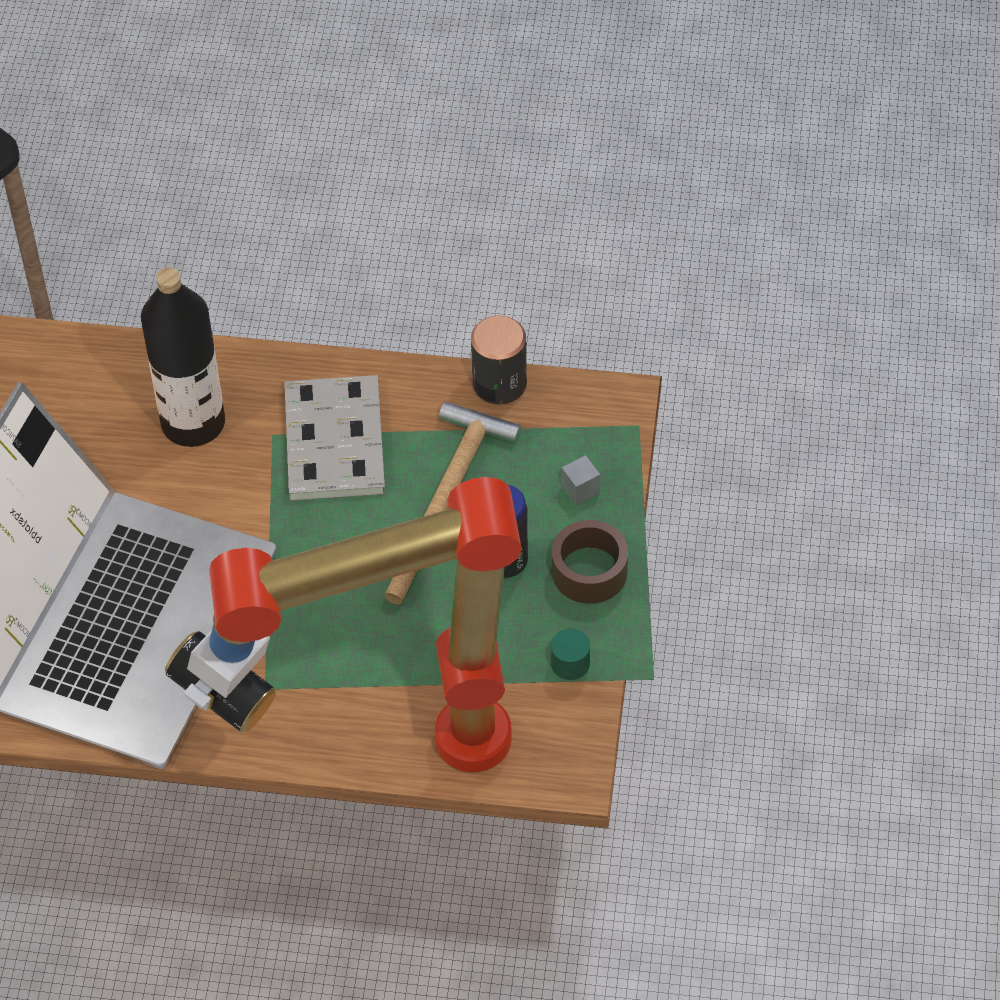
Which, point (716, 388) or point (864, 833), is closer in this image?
point (864, 833)

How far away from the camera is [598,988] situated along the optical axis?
4.255 metres

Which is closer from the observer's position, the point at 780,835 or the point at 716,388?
the point at 780,835

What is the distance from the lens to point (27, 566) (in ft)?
12.420

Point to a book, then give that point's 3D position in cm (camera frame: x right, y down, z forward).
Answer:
(334, 438), at (-22.3, -8.3, 395.7)

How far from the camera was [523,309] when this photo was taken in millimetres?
4962

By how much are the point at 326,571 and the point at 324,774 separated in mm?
483

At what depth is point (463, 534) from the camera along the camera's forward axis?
3.279m

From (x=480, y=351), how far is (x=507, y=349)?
1.42 inches

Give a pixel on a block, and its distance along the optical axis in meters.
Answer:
(580, 480), 3.880 meters

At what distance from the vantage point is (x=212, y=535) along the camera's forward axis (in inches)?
152.68

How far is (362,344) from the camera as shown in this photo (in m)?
4.926

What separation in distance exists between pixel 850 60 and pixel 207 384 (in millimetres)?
1832

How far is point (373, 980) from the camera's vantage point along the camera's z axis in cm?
426.8

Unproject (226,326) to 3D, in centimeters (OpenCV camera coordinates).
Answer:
(-46.0, -29.2, 495.2)

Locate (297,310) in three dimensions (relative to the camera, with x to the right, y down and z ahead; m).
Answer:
(-0.342, -0.320, 4.969)

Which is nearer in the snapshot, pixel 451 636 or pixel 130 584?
pixel 451 636

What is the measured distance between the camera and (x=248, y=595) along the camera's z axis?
128.53 inches

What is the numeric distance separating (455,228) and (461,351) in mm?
266
